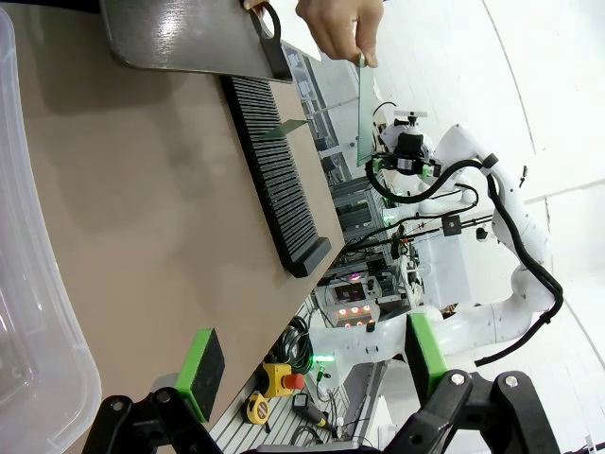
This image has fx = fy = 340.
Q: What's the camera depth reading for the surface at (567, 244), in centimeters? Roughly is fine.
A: I'd estimate 341 cm.
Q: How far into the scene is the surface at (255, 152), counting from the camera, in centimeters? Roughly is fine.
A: I'd estimate 66 cm.
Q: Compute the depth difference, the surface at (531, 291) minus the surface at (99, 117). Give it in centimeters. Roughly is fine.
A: The surface at (531, 291) sits 32 cm further back.
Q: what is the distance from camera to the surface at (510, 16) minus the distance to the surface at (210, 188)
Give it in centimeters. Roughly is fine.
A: Estimated 226 cm.
